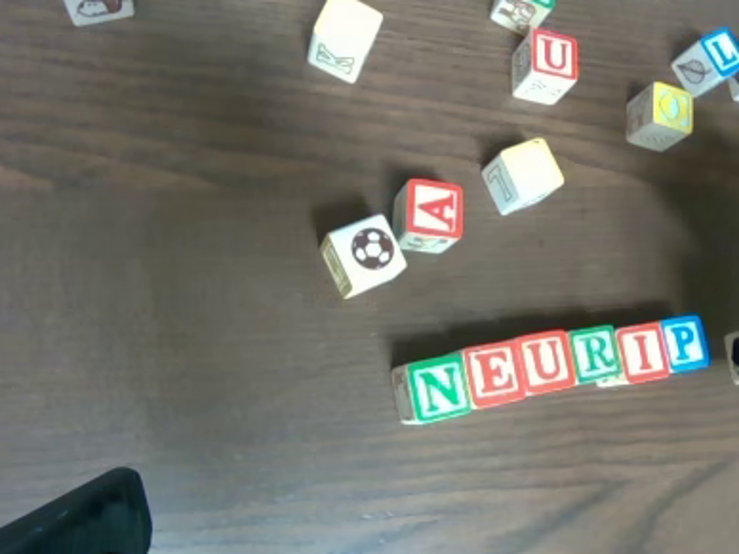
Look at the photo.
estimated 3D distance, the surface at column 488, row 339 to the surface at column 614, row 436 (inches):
4
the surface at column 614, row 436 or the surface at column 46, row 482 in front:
surface at column 46, row 482
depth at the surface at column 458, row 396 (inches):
12
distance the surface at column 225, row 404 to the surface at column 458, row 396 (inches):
4
